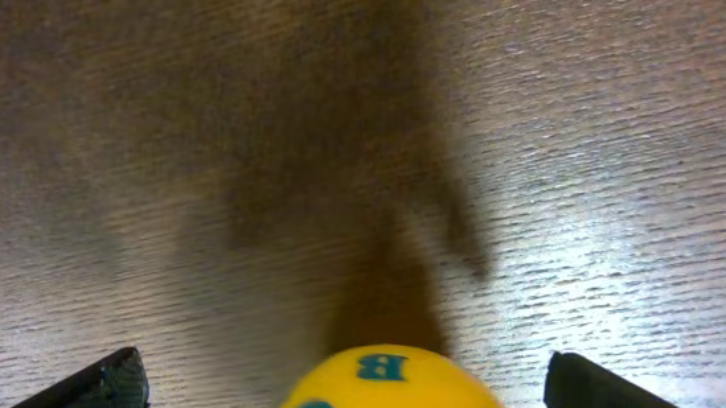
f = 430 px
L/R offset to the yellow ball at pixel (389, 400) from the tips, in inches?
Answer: 0.3 inches to the right
